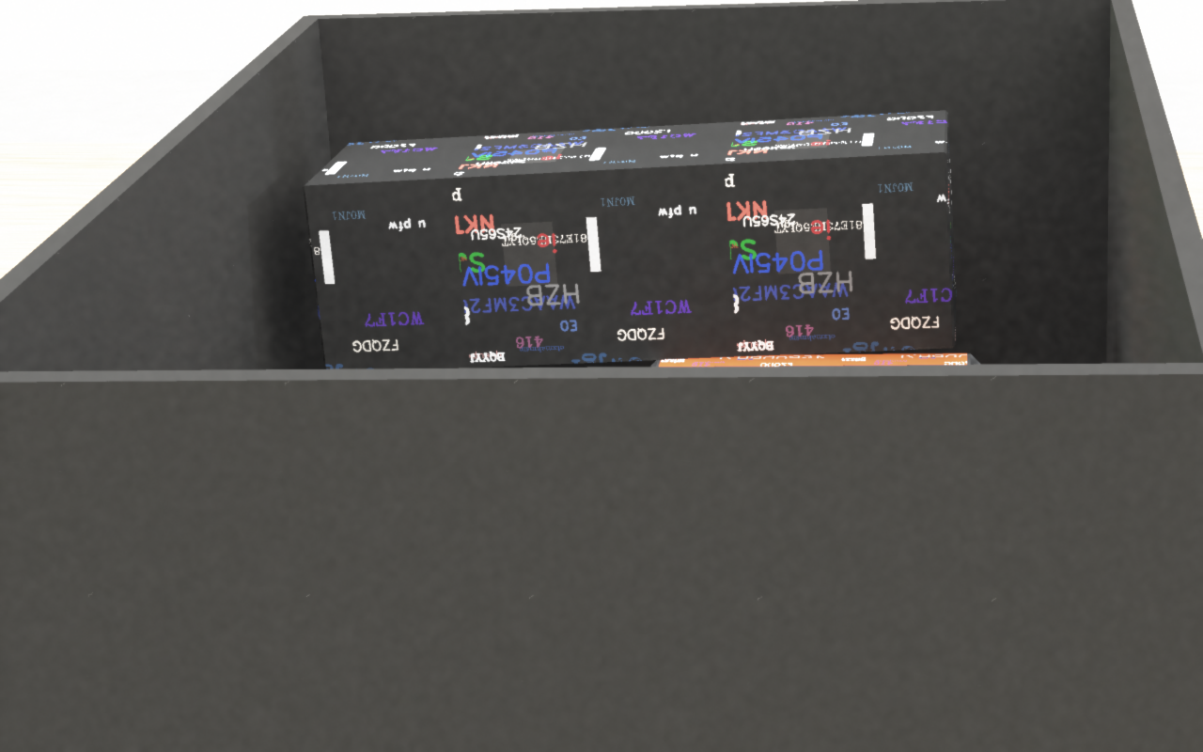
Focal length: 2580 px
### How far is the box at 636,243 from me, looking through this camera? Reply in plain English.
33.1 inches, roughly.

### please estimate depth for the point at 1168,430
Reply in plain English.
About 21.5 inches.

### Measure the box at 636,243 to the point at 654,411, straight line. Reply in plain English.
I'd say 11.2 inches.

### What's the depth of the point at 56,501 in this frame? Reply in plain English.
Somewhere near 23.1 inches.

